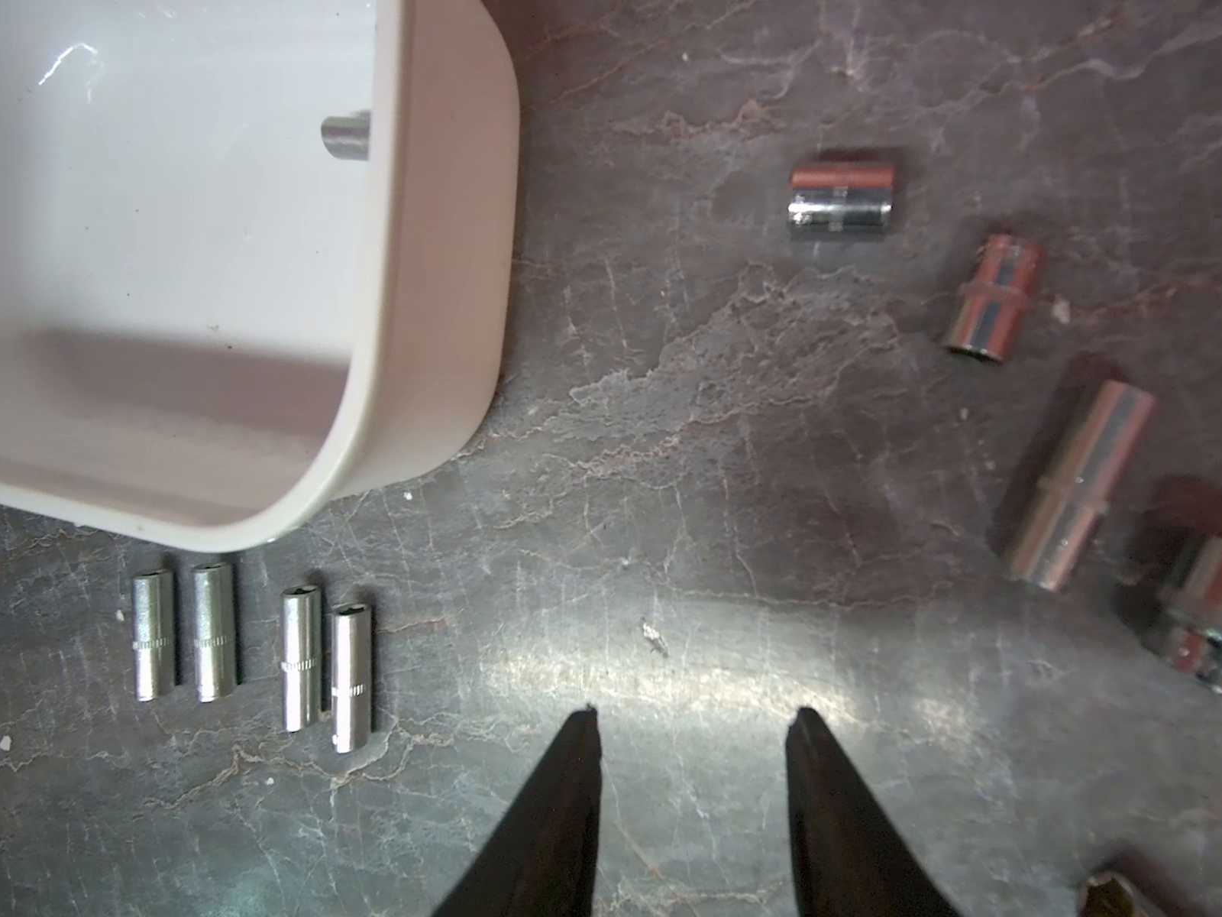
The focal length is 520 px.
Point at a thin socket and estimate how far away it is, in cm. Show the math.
Pixel: (153, 587)
Edges: (152, 572), (155, 698)
Size in the image = √((155 - 152)² + (698 - 572)²) = 126 px
True size ≈ 4.7 cm
Depth = focal length × true size / size in the image = 520 × 4.7 / 126 = 19.4 cm
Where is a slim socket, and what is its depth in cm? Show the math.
Pixel: (300, 600)
Edges: (301, 586), (302, 727)
Size in the image = √((302 - 301)² + (727 - 586)²) = 141 px
True size ≈ 4.8 cm
Depth = focal length × true size / size in the image = 520 × 4.8 / 141 = 17.7 cm
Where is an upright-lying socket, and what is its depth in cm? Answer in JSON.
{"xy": [1074, 488], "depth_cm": 12.1}
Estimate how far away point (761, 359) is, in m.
0.149
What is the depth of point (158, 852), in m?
0.217
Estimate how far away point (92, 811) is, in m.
0.226
